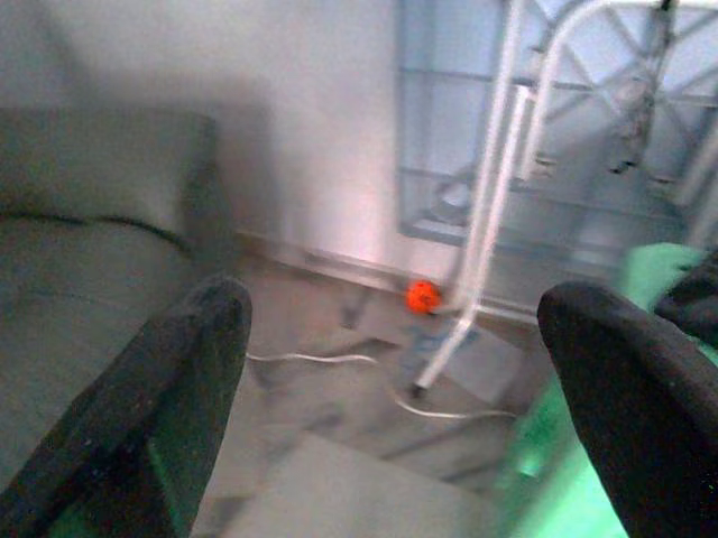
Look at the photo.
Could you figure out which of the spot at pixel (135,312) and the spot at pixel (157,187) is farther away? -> Looks like the spot at pixel (157,187).
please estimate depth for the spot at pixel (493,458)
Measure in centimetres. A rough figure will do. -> It's about 84 centimetres away.
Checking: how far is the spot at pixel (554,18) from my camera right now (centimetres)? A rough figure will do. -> I'd say 63 centimetres.
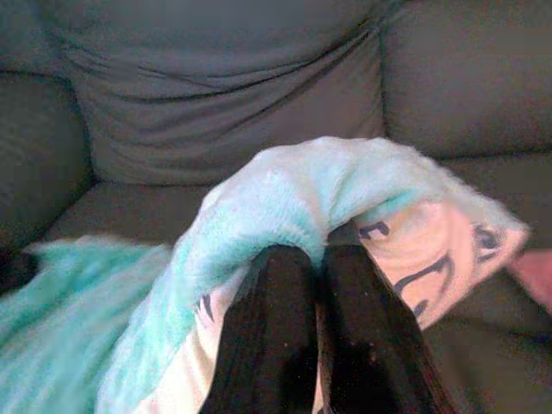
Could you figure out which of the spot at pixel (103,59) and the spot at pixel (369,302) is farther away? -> Looks like the spot at pixel (103,59).
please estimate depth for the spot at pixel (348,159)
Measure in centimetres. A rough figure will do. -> It's about 11 centimetres away.
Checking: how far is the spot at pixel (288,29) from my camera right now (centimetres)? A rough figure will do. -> I'd say 44 centimetres.
